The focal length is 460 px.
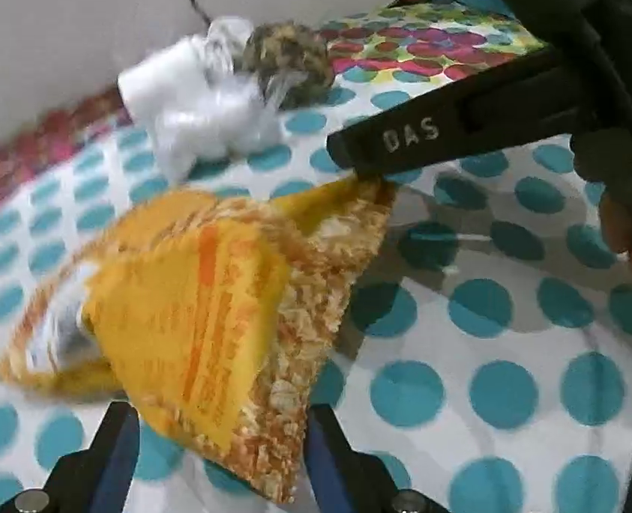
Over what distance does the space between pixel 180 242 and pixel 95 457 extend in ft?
0.211

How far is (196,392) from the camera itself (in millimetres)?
110

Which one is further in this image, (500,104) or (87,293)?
(87,293)

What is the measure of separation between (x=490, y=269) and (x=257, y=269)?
0.340ft

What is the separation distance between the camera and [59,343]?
0.130 meters

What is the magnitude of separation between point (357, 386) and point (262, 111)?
6.04 inches

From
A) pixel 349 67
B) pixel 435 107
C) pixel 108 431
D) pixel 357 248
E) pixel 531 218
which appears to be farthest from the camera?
pixel 349 67

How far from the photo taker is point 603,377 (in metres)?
0.135

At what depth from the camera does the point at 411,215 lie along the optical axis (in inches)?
7.83

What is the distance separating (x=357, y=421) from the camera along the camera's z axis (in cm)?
14.0

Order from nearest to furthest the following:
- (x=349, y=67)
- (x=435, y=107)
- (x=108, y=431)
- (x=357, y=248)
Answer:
1. (x=108, y=431)
2. (x=435, y=107)
3. (x=357, y=248)
4. (x=349, y=67)

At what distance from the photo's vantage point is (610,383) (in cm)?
13.3

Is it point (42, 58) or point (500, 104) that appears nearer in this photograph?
point (500, 104)

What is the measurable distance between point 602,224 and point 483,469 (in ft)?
0.286

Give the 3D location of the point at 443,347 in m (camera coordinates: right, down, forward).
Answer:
(0.045, 0.030, 0.153)

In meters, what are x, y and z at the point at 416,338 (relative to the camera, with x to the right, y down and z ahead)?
(0.036, 0.028, 0.158)

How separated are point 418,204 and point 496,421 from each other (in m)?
0.102

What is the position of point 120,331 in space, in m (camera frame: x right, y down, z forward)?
(-0.056, 0.022, 0.123)

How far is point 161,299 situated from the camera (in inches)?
4.79

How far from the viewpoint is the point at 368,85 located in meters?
0.284

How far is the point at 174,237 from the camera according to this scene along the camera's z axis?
12.9 centimetres

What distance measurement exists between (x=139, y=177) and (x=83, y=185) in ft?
0.139

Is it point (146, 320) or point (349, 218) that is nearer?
point (146, 320)
